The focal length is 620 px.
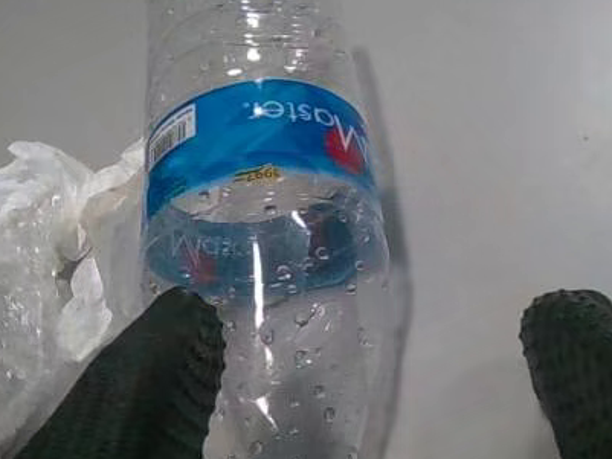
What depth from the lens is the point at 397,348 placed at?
133 millimetres

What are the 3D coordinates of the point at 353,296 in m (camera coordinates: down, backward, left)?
(0.015, -0.136, -0.011)

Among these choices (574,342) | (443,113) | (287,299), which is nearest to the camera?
(574,342)

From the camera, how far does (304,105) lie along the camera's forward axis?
0.427 feet

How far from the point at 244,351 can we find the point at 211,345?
1.33 inches

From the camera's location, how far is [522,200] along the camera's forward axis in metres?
0.145

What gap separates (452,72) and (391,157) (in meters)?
0.033

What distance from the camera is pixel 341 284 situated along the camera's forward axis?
129mm

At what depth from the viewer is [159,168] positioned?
0.133 m

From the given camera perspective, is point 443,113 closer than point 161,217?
No

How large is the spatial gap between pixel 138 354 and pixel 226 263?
4.4 cm

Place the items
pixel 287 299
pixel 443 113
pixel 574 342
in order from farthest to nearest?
pixel 443 113 → pixel 287 299 → pixel 574 342

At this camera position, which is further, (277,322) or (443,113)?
(443,113)

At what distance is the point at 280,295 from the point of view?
0.122m

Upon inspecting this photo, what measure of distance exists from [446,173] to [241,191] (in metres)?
0.062

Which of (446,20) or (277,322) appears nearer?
(277,322)

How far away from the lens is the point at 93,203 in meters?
0.171

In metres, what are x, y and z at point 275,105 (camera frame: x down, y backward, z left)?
(-0.025, -0.129, 0.006)

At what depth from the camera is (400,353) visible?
0.433ft

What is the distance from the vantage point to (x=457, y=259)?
14.2 cm

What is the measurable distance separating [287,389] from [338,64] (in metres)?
0.078

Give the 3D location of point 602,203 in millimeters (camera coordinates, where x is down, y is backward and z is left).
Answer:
(-6, -136, -66)
